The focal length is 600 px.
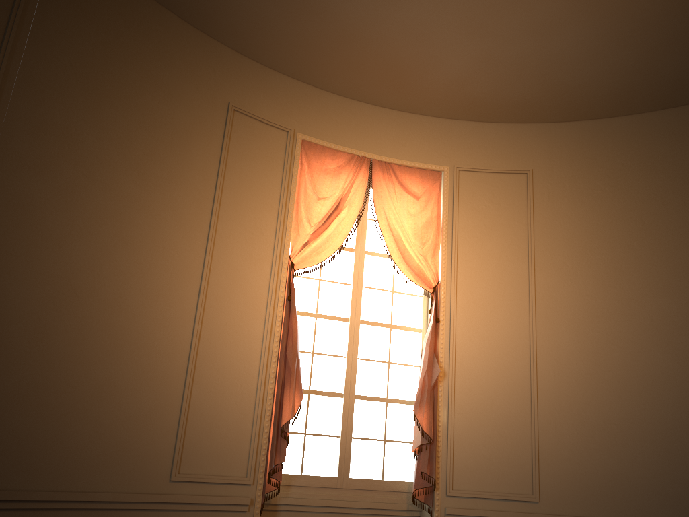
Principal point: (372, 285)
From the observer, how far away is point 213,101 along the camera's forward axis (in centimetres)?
458

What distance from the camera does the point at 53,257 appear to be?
11.5 ft

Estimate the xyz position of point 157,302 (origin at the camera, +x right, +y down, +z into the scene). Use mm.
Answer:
(-1429, 110, 3980)

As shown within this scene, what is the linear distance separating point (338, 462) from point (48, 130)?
3019 millimetres

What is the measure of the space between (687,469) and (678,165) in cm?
244

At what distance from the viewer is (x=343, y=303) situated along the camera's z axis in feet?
16.4

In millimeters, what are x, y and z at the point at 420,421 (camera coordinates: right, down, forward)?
(375, 1042, 4587)

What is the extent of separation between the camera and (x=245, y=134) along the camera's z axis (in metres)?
4.70

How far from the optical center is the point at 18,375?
3252 mm

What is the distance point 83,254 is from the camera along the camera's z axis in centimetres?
365

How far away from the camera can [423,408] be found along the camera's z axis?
4.62 m

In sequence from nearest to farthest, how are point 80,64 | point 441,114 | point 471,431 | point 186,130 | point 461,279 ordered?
point 80,64
point 186,130
point 471,431
point 461,279
point 441,114

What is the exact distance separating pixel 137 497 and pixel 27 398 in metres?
0.89

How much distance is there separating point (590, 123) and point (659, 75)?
28.7 inches

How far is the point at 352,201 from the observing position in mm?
5025

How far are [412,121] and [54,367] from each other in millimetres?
3575

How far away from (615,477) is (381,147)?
3.28 metres

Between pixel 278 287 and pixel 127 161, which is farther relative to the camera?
pixel 278 287

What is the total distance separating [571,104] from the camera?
519 cm

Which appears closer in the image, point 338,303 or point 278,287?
point 278,287

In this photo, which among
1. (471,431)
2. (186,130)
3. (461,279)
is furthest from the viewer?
(461,279)

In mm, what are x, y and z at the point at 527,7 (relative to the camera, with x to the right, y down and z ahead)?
(1091, -1948, 4179)

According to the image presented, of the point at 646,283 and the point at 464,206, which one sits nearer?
the point at 646,283
